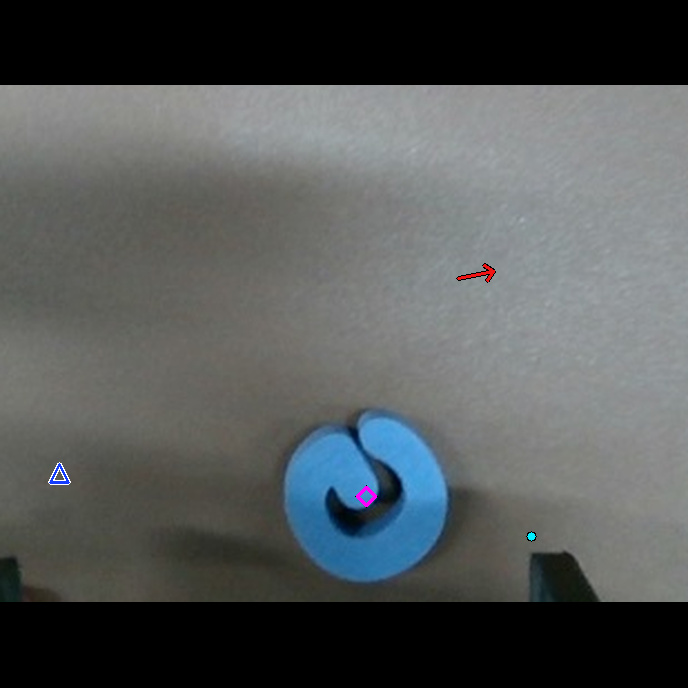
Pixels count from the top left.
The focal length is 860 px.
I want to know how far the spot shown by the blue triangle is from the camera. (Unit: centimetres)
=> 17.5
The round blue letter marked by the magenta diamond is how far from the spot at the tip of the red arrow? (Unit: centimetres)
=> 5.1
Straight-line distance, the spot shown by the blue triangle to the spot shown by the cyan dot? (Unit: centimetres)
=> 9.7
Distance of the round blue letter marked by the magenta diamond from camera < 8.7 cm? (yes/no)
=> No
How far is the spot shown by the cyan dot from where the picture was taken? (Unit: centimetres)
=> 18.2
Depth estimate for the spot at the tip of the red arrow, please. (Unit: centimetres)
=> 17.5
